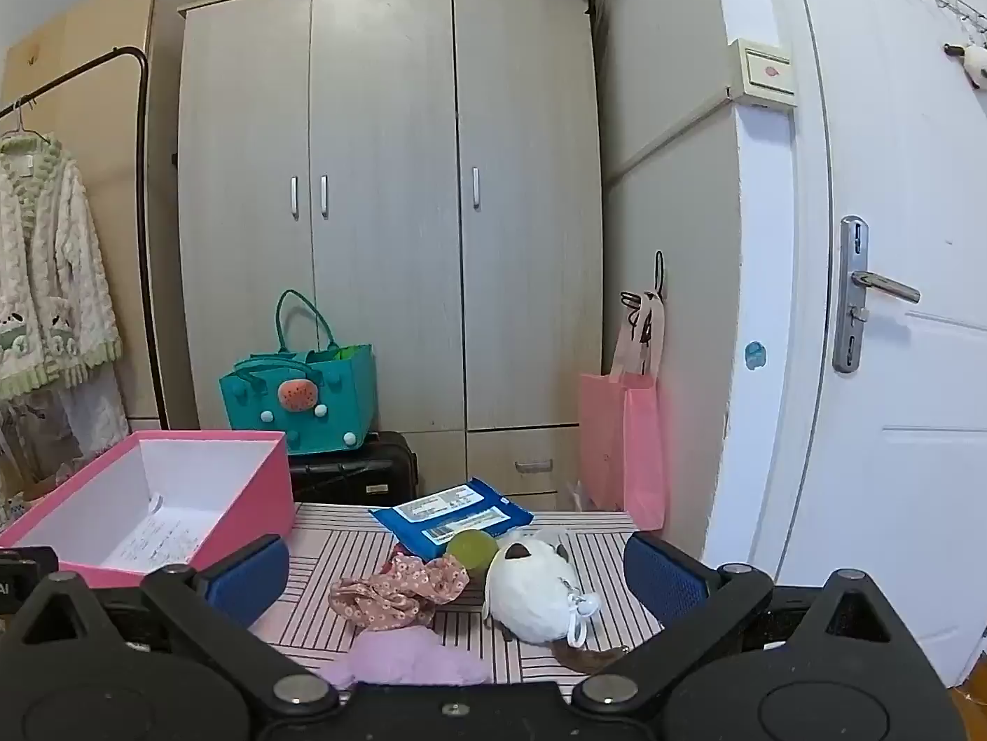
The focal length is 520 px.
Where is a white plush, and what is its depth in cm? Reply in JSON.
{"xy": [534, 594], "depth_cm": 37.7}
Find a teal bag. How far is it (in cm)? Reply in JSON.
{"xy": [320, 397], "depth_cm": 107.8}
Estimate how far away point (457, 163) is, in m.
1.129
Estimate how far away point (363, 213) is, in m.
1.151
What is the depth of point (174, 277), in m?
1.295
